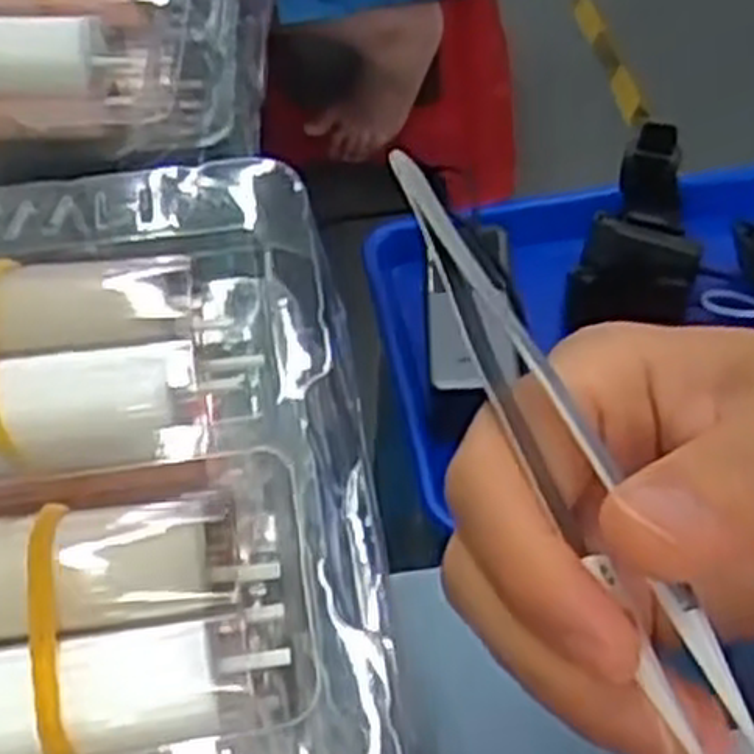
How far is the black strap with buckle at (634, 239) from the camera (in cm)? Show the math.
Opposite edges: (672, 124), (619, 320)
Actual size ≈ 12.7 cm
Apparent size = sqrt((672 - 619)^2 + (320 - 124)^2) = 203 px
Focal length ≈ 1130 px
Distance = focal length * actual size / apparent size = 1130 * 12.7 / 203 = 70.7 cm
